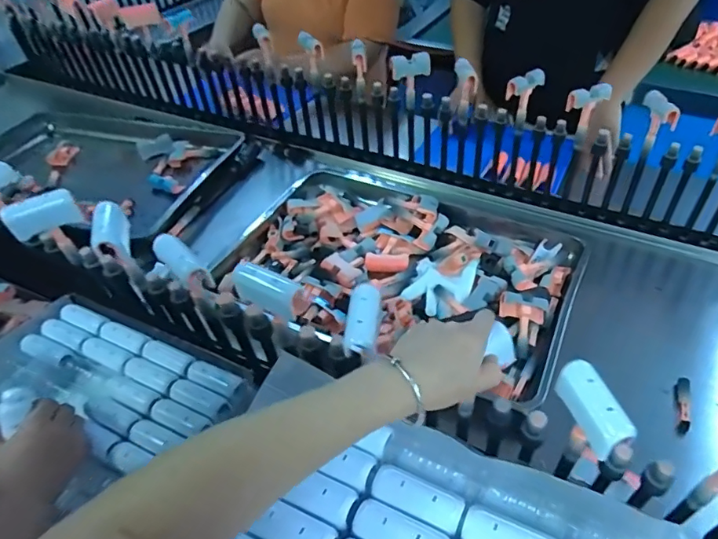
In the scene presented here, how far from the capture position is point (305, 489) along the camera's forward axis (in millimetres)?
393

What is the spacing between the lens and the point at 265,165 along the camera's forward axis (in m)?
1.237

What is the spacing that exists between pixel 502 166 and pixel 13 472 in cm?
89.4

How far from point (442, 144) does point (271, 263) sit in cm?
42.4

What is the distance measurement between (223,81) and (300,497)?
1.074 metres

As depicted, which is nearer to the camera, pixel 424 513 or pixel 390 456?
pixel 424 513

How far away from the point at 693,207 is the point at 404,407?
2.526ft

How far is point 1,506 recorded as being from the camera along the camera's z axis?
1.821 feet

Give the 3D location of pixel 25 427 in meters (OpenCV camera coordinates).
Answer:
(-0.342, 0.166, 0.563)

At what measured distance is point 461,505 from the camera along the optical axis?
1.254 ft

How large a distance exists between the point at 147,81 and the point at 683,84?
5.251 ft

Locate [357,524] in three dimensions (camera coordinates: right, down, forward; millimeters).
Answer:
(1, 199, 383)

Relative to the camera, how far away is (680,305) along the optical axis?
0.942 metres

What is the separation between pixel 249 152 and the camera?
3.864 ft

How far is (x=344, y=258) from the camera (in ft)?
2.936

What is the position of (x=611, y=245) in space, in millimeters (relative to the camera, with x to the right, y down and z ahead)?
(536, -50, 986)

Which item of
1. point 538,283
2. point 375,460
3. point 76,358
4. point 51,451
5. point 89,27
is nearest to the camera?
point 375,460

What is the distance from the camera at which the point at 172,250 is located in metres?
0.604

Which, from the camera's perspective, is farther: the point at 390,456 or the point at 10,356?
the point at 10,356

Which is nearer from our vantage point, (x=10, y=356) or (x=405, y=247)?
(x=10, y=356)

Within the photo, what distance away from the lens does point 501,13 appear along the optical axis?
1.125 meters

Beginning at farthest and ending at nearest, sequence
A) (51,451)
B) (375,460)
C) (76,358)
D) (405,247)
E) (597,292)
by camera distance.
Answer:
(597,292) → (405,247) → (76,358) → (51,451) → (375,460)

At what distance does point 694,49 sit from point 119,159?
6.063 feet
